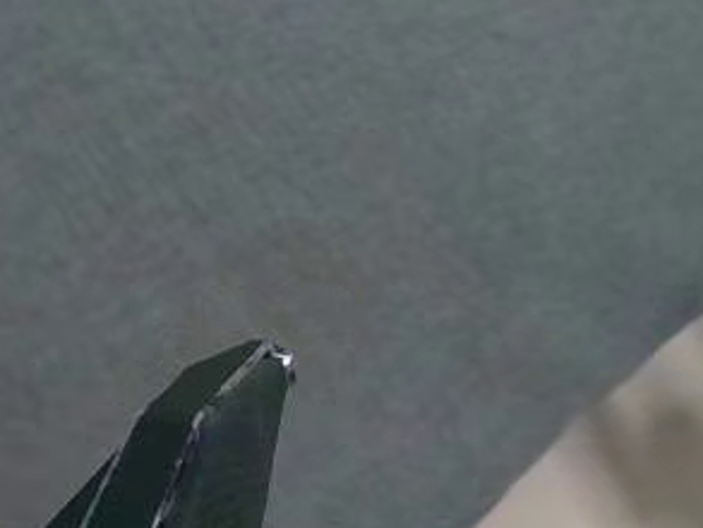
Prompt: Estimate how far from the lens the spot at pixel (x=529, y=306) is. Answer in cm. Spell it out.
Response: twenty-seven centimetres

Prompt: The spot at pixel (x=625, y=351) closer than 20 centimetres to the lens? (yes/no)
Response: no

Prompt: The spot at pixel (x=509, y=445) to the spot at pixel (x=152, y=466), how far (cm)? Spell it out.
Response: nineteen centimetres

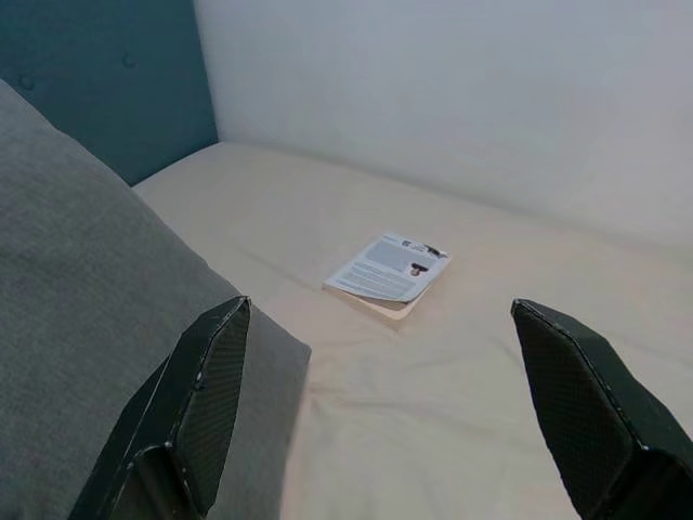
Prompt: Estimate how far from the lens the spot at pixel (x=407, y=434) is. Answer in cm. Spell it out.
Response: forty-nine centimetres

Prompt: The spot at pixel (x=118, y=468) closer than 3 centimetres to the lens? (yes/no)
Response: no

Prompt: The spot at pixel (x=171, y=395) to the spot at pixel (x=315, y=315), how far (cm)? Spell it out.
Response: fifty-seven centimetres

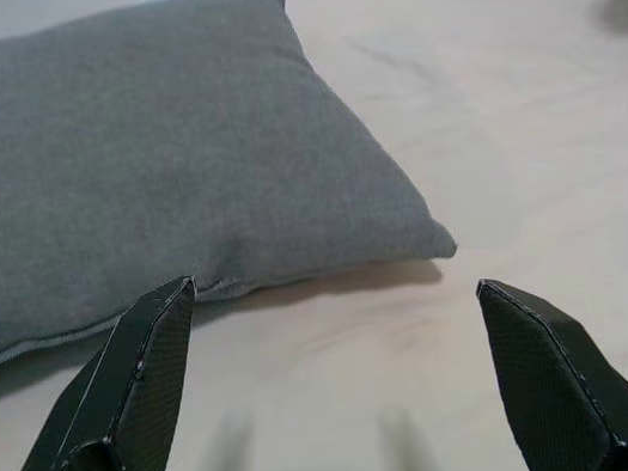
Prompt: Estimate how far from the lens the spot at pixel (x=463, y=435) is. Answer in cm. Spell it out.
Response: twenty-two centimetres

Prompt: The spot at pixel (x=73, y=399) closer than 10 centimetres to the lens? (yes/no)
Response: yes

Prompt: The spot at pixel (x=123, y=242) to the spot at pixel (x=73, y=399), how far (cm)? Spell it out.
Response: sixteen centimetres

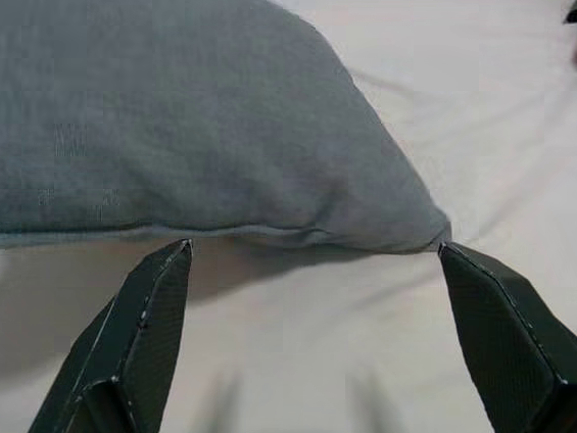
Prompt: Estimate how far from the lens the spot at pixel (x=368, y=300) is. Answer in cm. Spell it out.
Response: twenty-seven centimetres

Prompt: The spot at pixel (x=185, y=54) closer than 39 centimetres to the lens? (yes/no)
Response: yes

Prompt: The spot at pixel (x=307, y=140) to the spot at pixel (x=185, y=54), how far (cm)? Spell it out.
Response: seven centimetres

